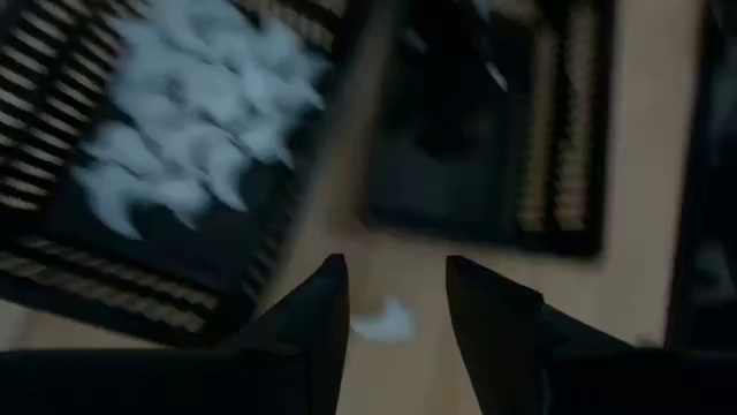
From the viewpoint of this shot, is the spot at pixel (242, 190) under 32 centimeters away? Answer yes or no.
yes
